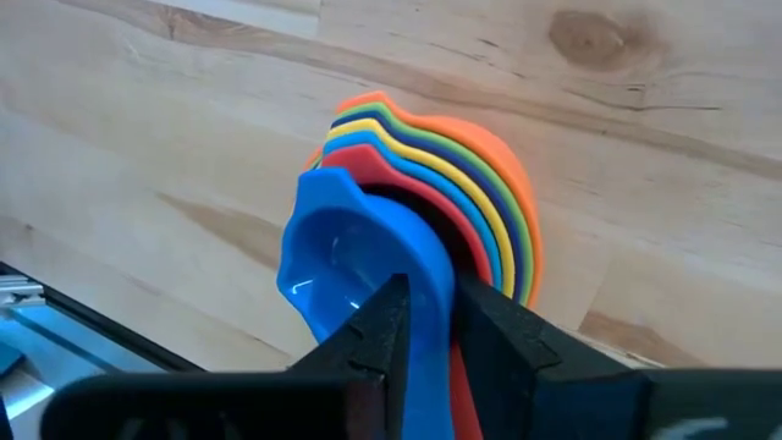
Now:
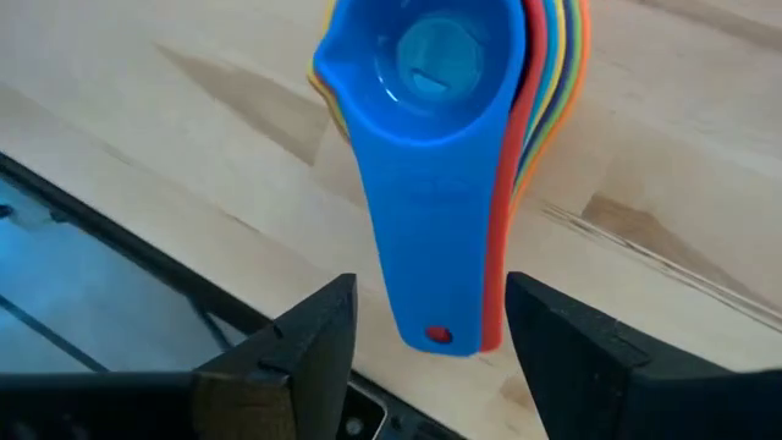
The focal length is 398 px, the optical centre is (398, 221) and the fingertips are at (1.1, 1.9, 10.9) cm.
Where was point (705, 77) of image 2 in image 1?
[679, 201]
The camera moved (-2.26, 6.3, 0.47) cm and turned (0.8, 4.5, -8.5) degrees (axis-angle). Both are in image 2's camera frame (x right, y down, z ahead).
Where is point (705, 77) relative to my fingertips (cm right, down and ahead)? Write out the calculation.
Match in image 1: (679, 201)
Lens distortion: small
With the camera's turn undone = (679, 201) rotated by (-0.8, -4.5, 8.5) degrees = (634, 245)
Shift in y = 245 - 77 = 168 px
Pixels from centre = 245 - 221 = 24 px
Depth = (focal length * move down - pixels from centre * move ahead) / shift = (398 * 6.3 - 24 * 0.47) / 168 = (2507.4 - 11.28) / 168 = 2496.12 / 168 = 14.9 cm
Right of the camera: about 11.7 cm
Down from the camera: about -5.5 cm
Offset = (right, down, depth) - fingertips = (11.7, -5.5, 14.9) - (1.1, 1.9, 10.9) = (10.6, -7.4, 4.0) cm
Would closing now pinch that exact spot? no
